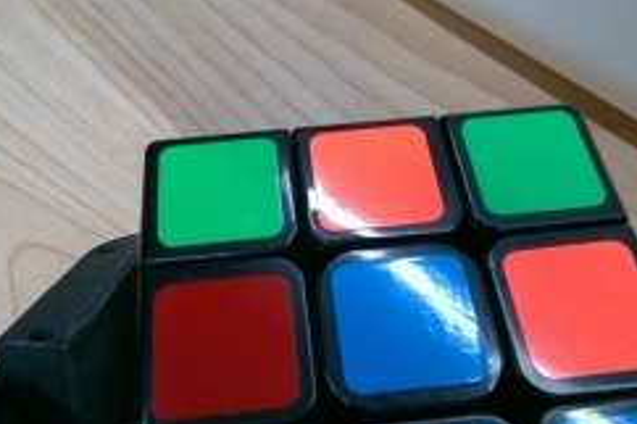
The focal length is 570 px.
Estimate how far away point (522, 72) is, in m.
0.15
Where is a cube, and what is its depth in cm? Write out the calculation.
Pixel: (388, 330)
Edges: (324, 335), (490, 320)
Size in the image = sqrt((490 - 324)**2 + (335 - 320)**2) = 167 px
Actual size ~ 1.7 cm
Distance from the camera = focal length * actual size / size in the image = 570 * 1.7 / 167 = 5.8 cm
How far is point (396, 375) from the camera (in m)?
0.05
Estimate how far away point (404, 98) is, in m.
0.15
